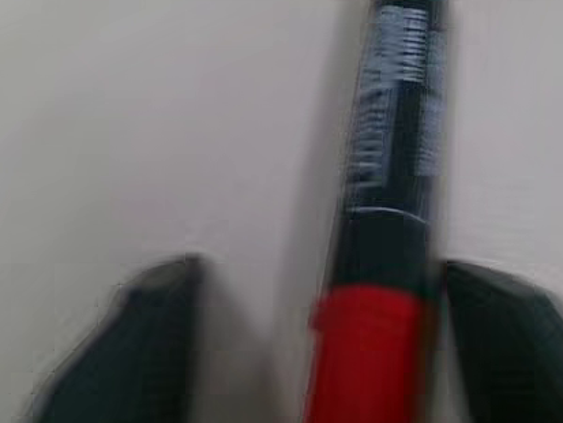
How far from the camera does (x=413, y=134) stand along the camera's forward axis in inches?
4.06

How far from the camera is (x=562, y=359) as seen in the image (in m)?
0.067

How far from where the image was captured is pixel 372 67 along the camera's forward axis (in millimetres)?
112

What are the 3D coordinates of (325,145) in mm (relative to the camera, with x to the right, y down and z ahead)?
(9, -14, 116)

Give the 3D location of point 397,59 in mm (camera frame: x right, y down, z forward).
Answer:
(23, -31, 111)

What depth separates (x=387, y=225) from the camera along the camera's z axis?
3.67 inches

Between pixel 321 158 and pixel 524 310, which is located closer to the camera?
pixel 524 310

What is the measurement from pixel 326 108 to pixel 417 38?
0.077 feet

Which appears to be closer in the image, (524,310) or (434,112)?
(524,310)

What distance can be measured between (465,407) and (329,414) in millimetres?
22

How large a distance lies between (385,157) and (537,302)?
0.037 metres

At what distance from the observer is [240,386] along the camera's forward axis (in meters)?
0.091

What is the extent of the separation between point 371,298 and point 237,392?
2.8cm

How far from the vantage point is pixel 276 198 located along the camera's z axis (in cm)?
11.0

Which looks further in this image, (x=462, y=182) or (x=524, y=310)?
(x=462, y=182)

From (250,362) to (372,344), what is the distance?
0.023 meters

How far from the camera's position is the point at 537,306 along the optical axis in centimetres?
7.6

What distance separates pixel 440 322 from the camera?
0.092m

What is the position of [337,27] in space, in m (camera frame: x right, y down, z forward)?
(0.014, -0.044, 0.133)

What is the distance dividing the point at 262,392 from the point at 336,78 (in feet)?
0.237

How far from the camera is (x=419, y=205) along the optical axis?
0.317 feet
